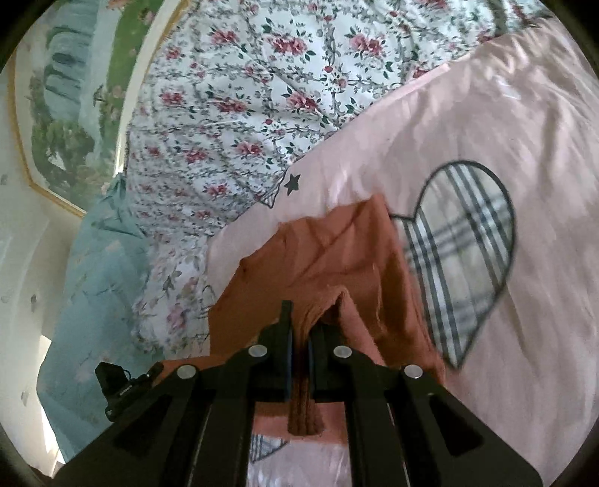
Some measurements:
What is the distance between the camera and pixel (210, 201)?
19.8 in.
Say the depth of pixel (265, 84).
11.0 in.
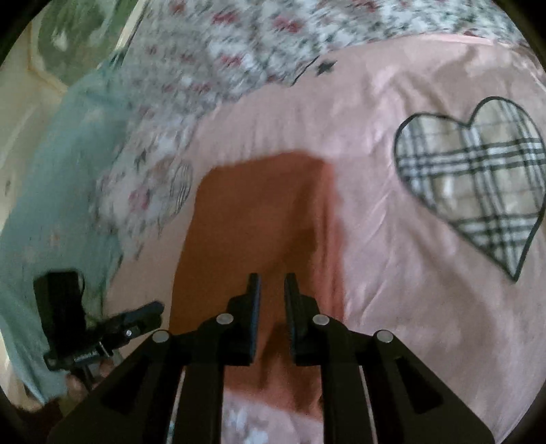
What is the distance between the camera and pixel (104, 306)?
18.3 in.
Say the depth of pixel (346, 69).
9.3 in.
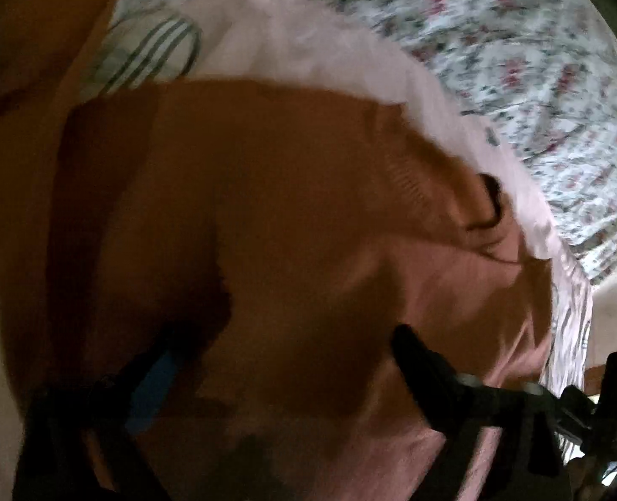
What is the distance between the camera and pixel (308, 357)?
4.7 in.
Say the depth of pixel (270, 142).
5.3 in.
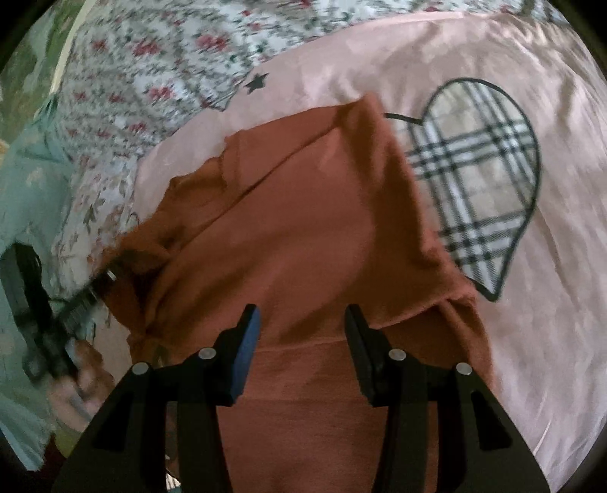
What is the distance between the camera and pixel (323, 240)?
7.7 in.
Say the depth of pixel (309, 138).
8.5 in.
